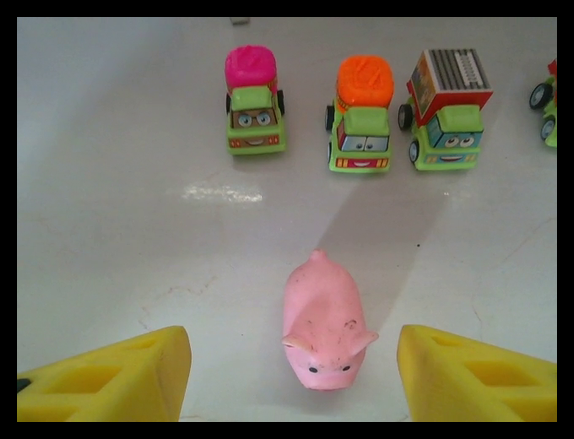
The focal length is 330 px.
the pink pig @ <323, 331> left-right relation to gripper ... right
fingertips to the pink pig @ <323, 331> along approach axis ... 1.6 cm
